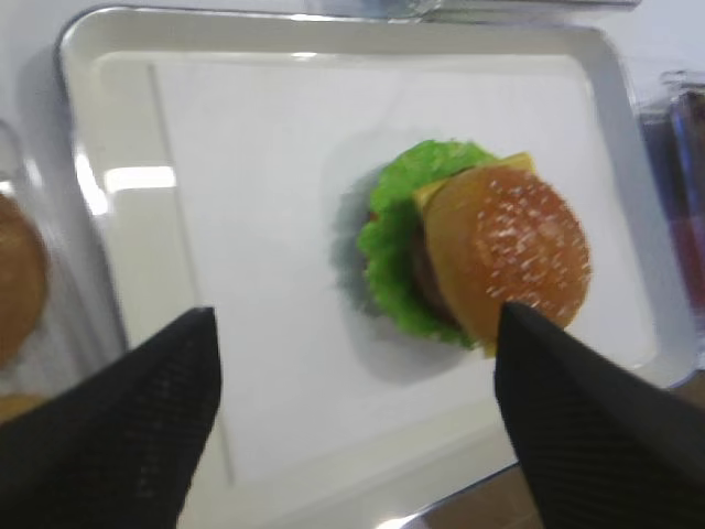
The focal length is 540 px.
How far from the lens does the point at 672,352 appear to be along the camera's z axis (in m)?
0.387

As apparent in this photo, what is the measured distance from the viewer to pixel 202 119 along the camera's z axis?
0.259m

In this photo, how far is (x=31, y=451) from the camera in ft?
0.207

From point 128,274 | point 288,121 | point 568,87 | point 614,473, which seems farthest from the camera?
point 568,87

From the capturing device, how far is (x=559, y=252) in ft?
0.828

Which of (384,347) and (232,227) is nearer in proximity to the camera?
(232,227)

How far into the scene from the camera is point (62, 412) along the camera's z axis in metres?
0.075

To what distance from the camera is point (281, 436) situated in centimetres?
25.9

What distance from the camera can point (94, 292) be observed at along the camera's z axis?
22.7 centimetres

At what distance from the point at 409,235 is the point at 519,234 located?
2.20 inches

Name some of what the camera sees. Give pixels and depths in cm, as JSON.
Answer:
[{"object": "hamburger", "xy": [489, 255], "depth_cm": 23.8}, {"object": "white tray", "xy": [219, 219], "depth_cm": 25.7}]

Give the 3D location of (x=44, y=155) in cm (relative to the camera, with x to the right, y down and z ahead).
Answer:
(-12.5, -3.4, 22.0)

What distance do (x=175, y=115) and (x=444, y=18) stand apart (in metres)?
0.162

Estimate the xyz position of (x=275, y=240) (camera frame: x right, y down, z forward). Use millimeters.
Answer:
(-39, 1, 268)

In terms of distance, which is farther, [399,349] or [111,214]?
[399,349]

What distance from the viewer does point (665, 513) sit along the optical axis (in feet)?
0.201

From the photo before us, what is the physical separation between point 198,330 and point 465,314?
0.159 metres

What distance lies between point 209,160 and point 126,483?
0.199m
